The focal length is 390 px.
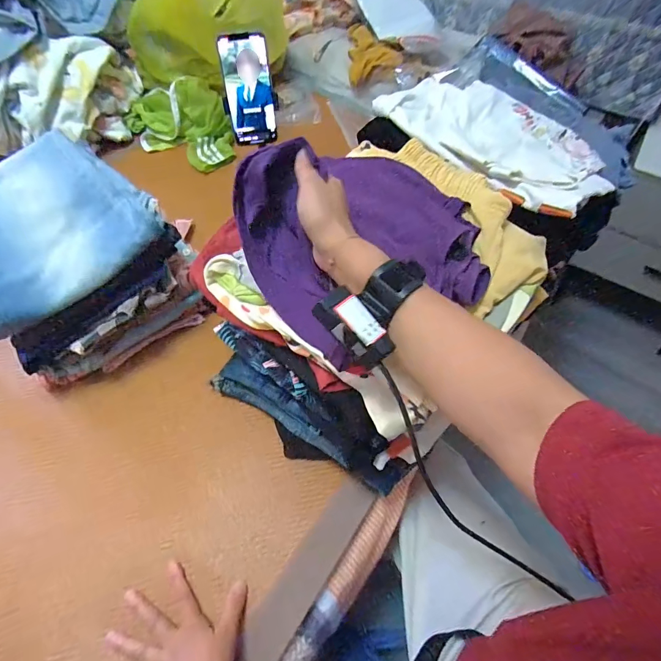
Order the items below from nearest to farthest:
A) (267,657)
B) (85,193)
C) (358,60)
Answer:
(267,657) → (85,193) → (358,60)

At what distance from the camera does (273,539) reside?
49.5 centimetres

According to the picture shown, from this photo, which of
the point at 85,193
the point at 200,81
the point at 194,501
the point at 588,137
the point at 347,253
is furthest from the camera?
the point at 200,81

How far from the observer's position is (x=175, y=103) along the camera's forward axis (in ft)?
2.969

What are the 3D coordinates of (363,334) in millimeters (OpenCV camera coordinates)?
(26, 3, 314)

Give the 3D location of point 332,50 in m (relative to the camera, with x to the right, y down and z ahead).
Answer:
(0.006, -0.785, 1.105)

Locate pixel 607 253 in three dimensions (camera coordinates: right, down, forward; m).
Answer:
(0.927, -0.259, 1.317)

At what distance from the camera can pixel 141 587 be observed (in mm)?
452

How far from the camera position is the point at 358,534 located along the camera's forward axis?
51.0 centimetres

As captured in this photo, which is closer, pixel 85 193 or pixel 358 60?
pixel 85 193

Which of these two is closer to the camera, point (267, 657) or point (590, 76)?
point (267, 657)

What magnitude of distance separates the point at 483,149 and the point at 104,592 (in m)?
0.703

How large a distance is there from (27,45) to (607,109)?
135.5 cm

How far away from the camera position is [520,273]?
39.1cm

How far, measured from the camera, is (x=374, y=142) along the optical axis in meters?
0.511

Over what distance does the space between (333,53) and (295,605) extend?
1.272m

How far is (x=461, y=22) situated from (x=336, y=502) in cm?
127.9

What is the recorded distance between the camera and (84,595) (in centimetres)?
45.5

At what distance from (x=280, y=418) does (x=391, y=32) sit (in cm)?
108.2

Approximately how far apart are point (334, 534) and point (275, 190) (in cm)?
41.4

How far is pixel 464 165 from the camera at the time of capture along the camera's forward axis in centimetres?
46.0

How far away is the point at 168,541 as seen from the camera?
48.1 cm

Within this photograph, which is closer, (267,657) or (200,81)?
(267,657)
